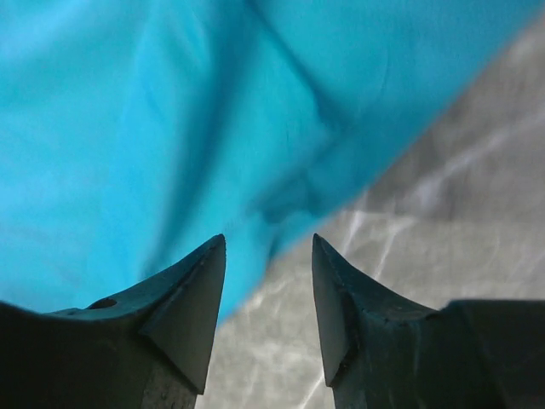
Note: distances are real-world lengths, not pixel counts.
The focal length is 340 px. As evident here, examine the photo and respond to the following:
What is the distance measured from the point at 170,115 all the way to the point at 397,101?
10.7cm

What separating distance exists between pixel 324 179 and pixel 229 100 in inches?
2.27

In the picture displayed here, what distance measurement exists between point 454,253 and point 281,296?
99mm

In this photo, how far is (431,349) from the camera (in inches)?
1.49

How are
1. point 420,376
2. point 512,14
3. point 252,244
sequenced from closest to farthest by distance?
point 420,376, point 512,14, point 252,244

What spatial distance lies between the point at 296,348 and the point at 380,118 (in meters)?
0.155

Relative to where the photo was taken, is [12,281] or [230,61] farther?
[12,281]

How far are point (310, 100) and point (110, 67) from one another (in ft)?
0.328

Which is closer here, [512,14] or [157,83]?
[512,14]

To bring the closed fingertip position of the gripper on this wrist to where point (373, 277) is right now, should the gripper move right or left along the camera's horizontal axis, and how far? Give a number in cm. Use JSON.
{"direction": "right", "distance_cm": 5.6}

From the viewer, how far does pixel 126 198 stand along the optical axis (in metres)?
0.197

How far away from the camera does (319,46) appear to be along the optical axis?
0.136m

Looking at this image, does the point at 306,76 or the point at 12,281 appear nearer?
the point at 306,76

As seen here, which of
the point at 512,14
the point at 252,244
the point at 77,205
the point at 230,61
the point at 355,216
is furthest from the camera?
the point at 77,205

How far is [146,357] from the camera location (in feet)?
0.208

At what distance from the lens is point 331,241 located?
0.177 metres

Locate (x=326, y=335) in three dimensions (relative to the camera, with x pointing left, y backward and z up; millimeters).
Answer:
(-14, -101, -40)

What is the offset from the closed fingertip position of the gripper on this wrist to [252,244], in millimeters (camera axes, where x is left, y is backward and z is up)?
(10, -40, -5)

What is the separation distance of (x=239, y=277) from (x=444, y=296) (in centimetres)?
11.4

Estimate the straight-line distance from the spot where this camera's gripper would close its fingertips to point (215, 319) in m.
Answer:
0.039

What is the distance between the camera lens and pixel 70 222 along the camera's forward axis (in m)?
0.218

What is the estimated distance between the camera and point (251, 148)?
6.44 inches

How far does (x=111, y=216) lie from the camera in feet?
0.675

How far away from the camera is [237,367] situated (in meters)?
0.243

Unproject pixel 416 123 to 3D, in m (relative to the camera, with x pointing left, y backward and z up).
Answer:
(-0.058, -0.141, 0.034)

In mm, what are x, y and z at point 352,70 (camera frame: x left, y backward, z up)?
(-30, -137, 55)

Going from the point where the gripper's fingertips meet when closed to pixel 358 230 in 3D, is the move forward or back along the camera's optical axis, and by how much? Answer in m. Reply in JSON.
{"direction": "forward", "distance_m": 0.021}
